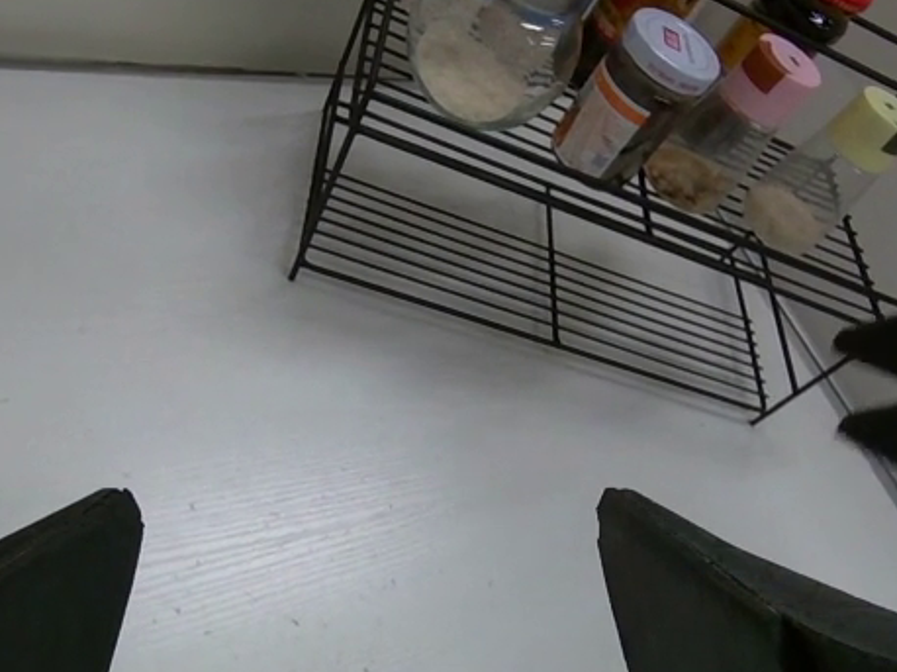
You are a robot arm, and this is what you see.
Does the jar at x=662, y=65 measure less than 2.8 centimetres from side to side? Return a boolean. false
